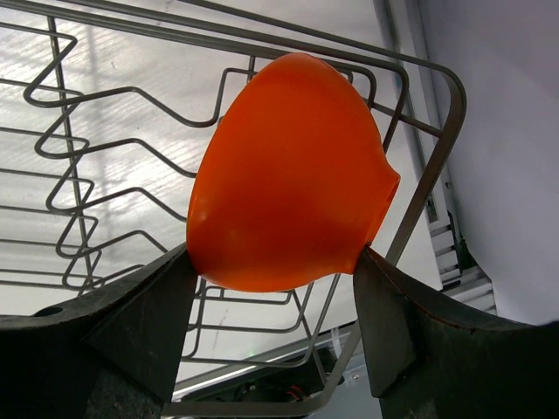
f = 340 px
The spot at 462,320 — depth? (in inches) Maybe 2.7 in.
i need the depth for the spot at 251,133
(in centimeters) The camera is 10.9 cm from the spot at 251,133.
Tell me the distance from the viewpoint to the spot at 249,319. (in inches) Its depth is about 14.1 in.
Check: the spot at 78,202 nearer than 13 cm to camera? no
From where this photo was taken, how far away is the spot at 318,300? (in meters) 0.352 m from the camera.
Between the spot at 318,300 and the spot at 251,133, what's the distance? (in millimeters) ~274 mm
